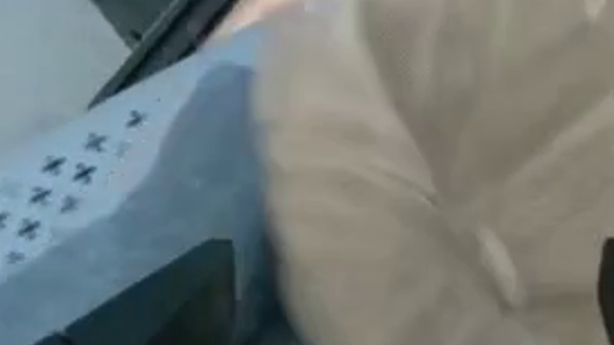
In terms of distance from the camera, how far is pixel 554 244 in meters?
0.156

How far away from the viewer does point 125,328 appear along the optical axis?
0.255 ft

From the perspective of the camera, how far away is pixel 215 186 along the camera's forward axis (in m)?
0.179

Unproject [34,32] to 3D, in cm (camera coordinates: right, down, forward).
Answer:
(-50.6, -26.3, 138.1)

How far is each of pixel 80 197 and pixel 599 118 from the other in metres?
0.172

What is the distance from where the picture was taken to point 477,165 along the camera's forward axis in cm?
16.0

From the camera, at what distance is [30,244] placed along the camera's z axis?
0.251 m

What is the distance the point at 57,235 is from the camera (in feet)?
0.823

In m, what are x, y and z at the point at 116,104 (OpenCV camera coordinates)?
(-0.067, -0.024, 0.261)

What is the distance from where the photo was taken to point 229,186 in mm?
177

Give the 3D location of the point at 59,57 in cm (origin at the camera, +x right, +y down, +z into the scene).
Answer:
(-45.3, -21.4, 136.2)

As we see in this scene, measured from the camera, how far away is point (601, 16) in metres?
0.157

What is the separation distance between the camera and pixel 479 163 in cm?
16.0
